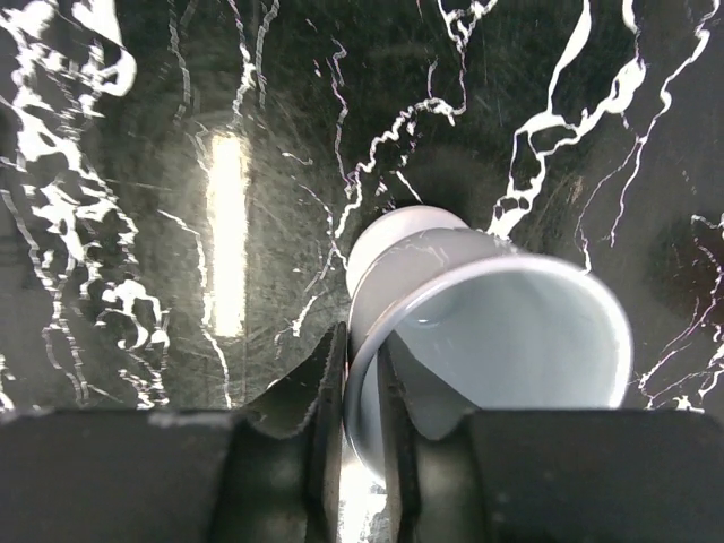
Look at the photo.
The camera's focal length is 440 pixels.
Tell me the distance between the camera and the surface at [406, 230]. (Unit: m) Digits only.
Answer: 0.198
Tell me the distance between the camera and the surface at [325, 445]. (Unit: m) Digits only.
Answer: 0.072
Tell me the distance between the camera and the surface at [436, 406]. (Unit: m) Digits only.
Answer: 0.080
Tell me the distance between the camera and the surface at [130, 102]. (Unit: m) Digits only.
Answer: 0.196
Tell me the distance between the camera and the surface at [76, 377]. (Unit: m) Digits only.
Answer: 0.263
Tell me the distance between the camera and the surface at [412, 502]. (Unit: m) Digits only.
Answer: 0.059
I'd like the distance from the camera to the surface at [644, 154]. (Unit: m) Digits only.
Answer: 0.191
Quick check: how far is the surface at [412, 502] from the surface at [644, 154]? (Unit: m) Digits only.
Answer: 0.194
